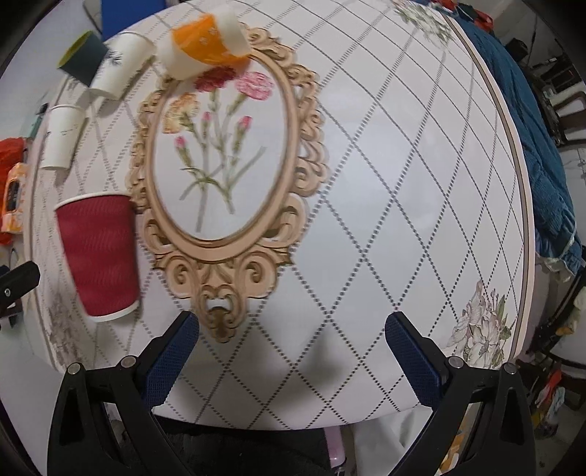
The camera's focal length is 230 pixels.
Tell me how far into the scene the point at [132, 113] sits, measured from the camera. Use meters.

0.184 meters.

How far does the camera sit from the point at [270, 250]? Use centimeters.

19.2 centimeters.

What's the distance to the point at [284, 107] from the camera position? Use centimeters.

18.9 centimeters.

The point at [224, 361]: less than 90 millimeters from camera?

No.

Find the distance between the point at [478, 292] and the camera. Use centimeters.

19.1 centimeters.

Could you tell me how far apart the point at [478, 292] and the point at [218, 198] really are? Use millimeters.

301 millimeters.

